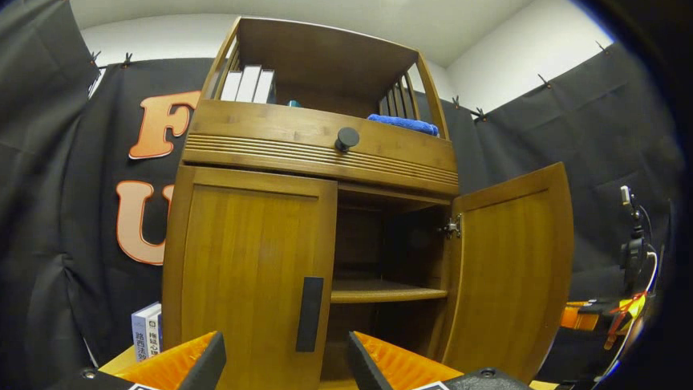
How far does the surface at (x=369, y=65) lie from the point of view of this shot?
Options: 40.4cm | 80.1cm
80.1cm
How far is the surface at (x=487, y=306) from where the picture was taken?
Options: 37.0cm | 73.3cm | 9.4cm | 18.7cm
37.0cm
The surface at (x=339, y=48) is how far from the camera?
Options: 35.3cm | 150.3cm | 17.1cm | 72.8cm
72.8cm
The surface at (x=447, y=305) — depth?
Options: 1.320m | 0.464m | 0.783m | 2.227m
0.464m
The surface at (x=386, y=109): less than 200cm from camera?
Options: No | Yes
Yes
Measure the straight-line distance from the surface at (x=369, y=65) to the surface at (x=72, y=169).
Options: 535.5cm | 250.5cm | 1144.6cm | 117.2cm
117.2cm
